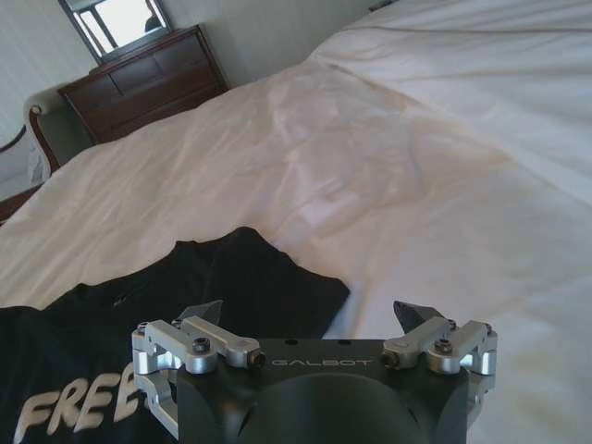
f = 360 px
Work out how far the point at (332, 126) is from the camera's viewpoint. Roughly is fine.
It's roughly 0.70m from the lens.
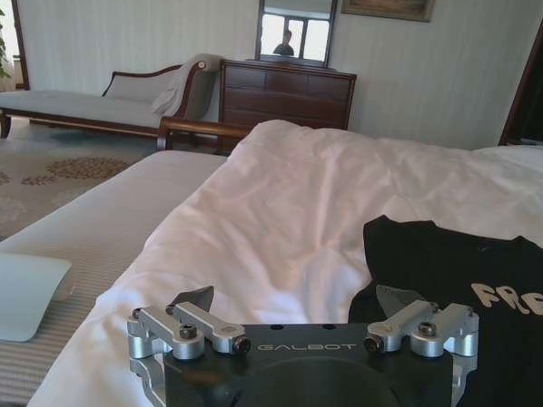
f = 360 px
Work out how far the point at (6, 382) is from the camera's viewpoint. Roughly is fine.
It's roughly 0.49m from the lens.
